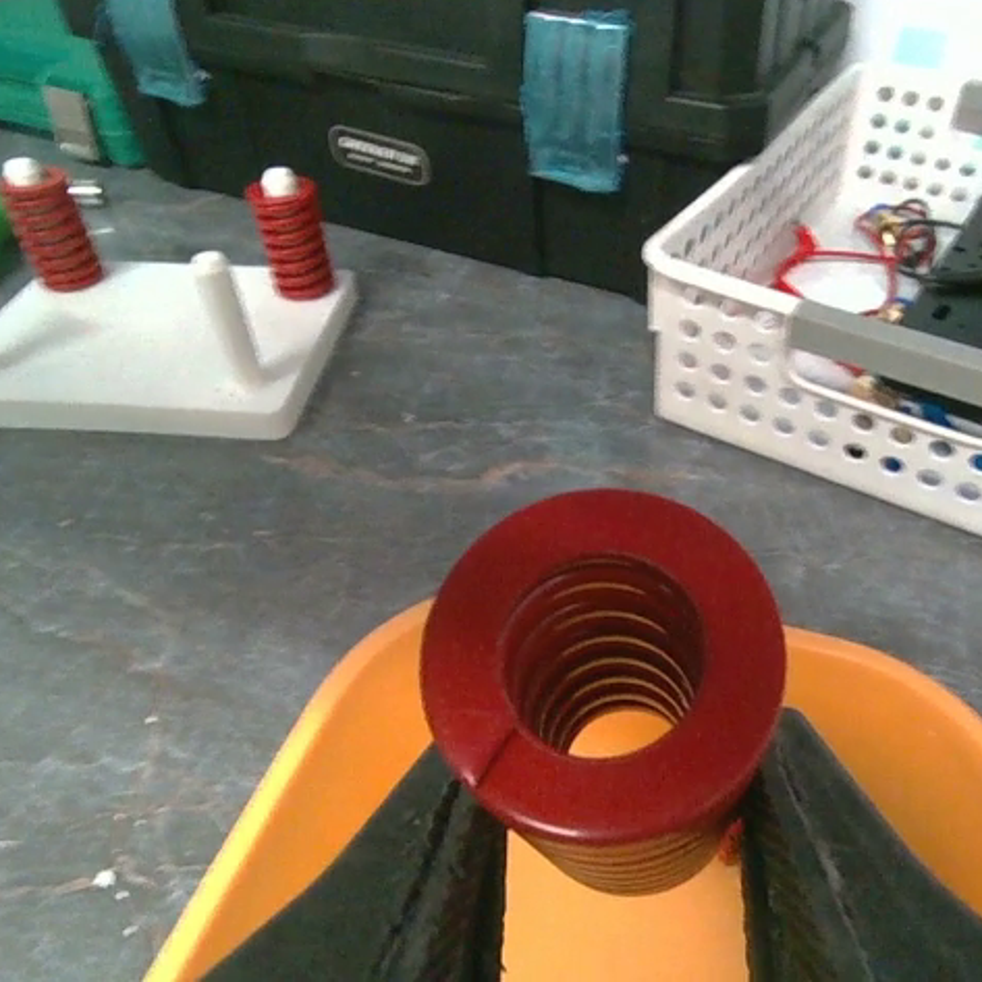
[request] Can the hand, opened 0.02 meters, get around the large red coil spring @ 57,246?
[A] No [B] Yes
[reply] [A] No
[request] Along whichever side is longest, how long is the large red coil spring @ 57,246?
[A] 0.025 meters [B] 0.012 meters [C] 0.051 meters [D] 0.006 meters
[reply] [C] 0.051 meters
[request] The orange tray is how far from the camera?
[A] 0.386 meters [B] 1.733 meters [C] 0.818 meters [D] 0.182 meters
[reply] [D] 0.182 meters
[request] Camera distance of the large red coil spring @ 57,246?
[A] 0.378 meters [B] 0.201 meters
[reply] [A] 0.378 meters
